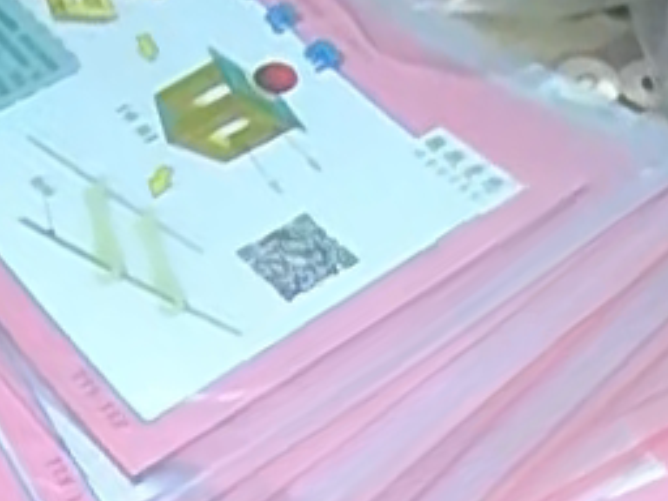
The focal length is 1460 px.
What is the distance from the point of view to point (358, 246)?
0.374 metres

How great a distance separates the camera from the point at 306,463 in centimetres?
32.3

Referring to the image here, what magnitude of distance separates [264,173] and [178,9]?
7.1cm

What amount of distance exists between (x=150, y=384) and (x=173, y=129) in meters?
0.087

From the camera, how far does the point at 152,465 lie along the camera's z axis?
328 mm

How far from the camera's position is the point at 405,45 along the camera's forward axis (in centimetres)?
42.7

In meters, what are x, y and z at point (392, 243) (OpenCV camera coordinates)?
(0.015, -0.002, 0.373)

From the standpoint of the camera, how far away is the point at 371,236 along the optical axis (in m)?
0.375

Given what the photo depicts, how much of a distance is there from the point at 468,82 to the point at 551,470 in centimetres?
13.2

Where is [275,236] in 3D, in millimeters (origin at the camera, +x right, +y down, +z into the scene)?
(-15, -4, 376)

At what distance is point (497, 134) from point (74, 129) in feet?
0.378

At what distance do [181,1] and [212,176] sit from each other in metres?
0.069

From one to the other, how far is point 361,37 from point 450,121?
0.142ft

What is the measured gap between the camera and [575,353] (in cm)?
34.1

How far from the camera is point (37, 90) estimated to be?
1.350 ft

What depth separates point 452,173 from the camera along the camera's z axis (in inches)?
15.34

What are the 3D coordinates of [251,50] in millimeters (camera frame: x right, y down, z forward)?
(-24, -57, 419)

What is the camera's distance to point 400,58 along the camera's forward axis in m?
0.425
